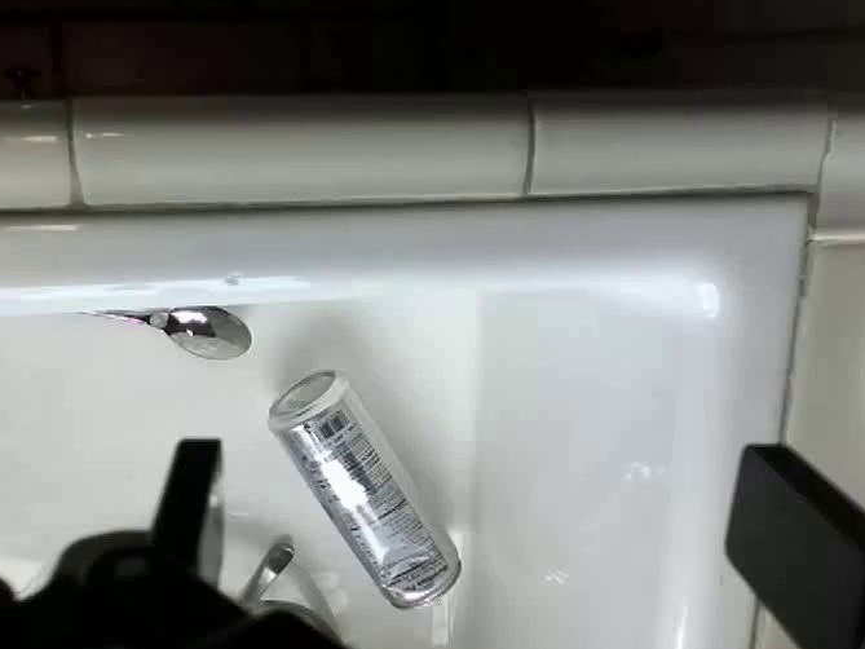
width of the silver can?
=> 5.1 cm
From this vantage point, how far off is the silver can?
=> 52.9 cm
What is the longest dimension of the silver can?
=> 15.7 cm
